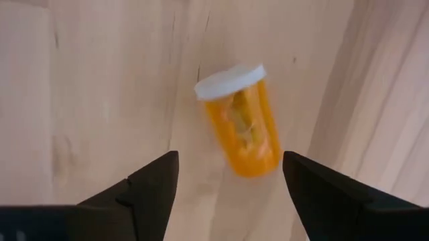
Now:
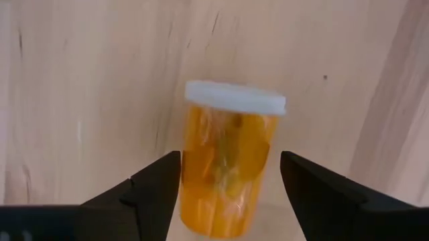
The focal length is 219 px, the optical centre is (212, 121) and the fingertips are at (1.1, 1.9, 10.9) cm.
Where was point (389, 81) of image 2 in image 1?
[343, 59]
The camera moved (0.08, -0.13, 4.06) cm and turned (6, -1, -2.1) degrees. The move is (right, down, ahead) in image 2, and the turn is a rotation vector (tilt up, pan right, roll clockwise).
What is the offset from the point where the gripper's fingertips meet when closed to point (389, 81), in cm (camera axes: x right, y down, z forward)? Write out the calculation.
In image 1: (343, 59)
Lens distortion: small
Corrected for the turn = (343, 59) rotated by (-6, 1, 2.1) degrees = (347, 87)
Disparity in x = 347 − 389 = -42 px
Pixels from centre = 347 − 212 = 135 px
Depth = (focal length × move right − pixels from centre × move ahead) ÷ disparity = (219 × 0.08 − 135 × 4.06) ÷ (-42) = (17.52 − 548.1) ÷ (-42) = -530.58 ÷ (-42) = 12.6 cm
Right of the camera = (x − centre x) × depth ÷ focal length = (389 − 212) × 12.6 ÷ 219 = 10.2 cm
Down from the camera = (y − centre y) × depth ÷ focal length = (81 − 121) × 12.6 ÷ 219 = -2.3 cm
Offset = (right, down, depth) − fingertips = (10.2, -2.3, 12.6) − (1.1, 1.9, 10.9) = (9.1, -4.2, 1.7) cm
If I closed now, would that point be between the fingertips? no
